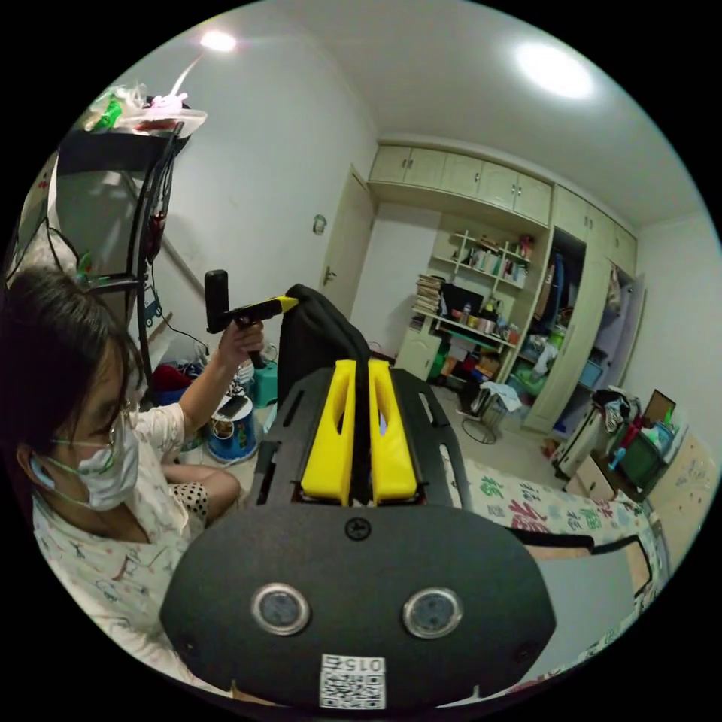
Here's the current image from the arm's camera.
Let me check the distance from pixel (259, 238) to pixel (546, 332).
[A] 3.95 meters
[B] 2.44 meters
[A]
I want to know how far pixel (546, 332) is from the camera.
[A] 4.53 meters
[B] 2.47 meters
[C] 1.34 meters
[B]
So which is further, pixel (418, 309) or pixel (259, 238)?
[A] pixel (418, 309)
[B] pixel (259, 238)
[A]
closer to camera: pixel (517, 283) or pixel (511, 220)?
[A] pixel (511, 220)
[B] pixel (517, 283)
[A]
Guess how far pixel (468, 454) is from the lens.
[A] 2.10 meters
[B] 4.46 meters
[A]
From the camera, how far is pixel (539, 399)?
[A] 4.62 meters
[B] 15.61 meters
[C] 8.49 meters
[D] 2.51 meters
[D]
